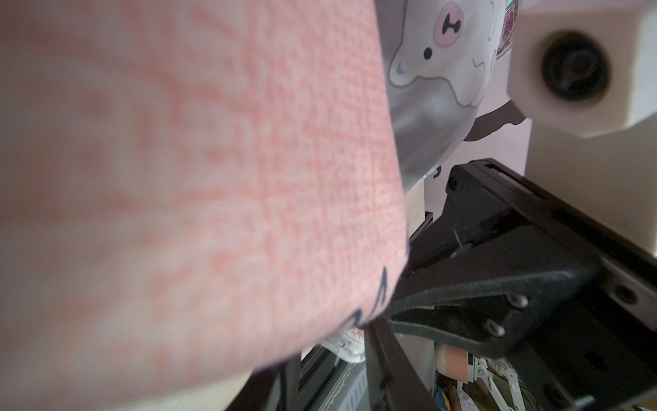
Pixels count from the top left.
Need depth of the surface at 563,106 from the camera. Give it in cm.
That's 7.2cm.
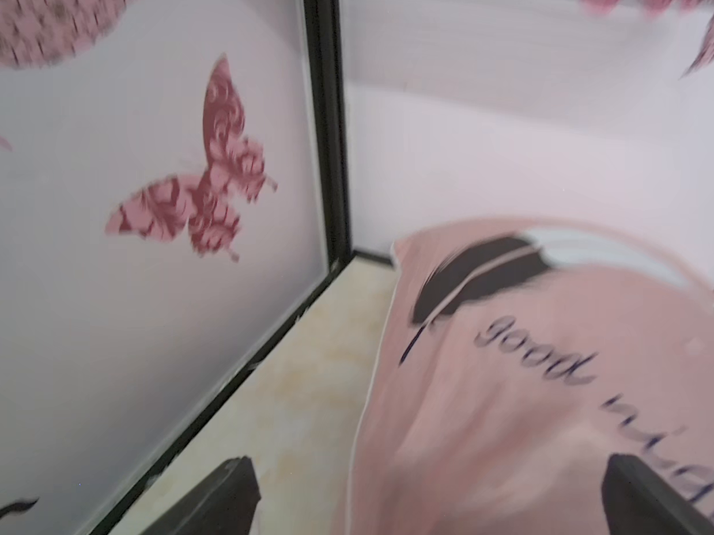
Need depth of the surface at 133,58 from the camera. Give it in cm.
That's 31.8cm.
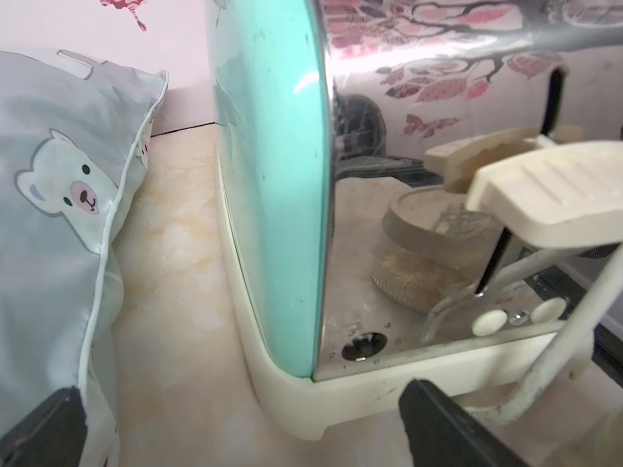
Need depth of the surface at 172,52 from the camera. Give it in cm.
That's 36.2cm.
